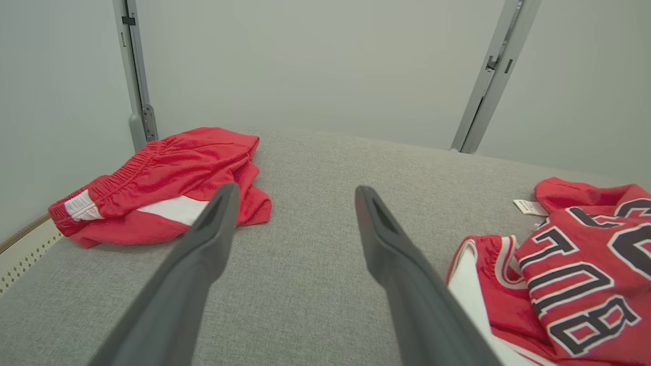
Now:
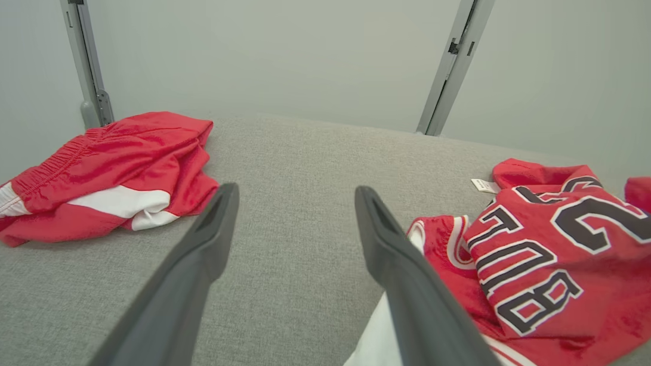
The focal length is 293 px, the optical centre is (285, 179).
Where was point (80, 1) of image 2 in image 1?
[132, 22]
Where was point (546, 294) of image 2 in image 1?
[602, 319]
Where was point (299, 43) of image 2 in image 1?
[335, 61]
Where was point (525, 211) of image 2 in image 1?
[581, 234]
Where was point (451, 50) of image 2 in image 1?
[488, 67]
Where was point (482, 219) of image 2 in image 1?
[535, 240]
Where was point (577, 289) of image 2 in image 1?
[634, 317]
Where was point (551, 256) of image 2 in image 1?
[608, 280]
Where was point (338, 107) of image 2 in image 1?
[372, 123]
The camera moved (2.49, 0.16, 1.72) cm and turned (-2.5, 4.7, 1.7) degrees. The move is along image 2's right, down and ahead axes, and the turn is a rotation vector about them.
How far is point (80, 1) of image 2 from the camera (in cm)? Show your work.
Same point in image 1: (132, 22)
Lens distortion: too large to triangulate
Depth ≈ 74.1 cm
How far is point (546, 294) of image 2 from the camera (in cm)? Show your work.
Same point in image 1: (602, 319)
Lens distortion: too large to triangulate
Depth ≈ 18.5 cm
